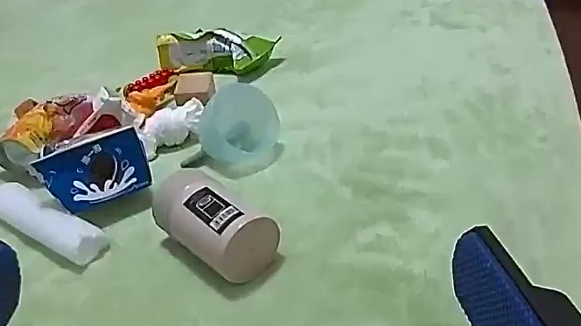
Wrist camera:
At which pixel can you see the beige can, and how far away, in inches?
column 219, row 225, 12.0 inches
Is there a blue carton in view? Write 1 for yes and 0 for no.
1
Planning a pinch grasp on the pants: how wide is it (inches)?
I can't find the pants in this picture.
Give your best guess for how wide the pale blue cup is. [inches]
2.5 inches
